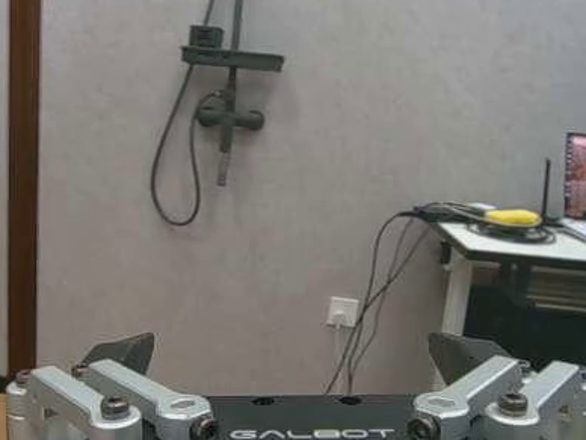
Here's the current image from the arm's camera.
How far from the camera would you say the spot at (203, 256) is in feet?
~6 ft
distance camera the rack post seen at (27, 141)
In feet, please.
~3 ft
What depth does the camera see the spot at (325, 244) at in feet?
~6 ft
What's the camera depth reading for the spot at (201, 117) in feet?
~5 ft
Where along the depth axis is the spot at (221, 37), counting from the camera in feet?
~5 ft
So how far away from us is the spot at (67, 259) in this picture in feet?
~6 ft
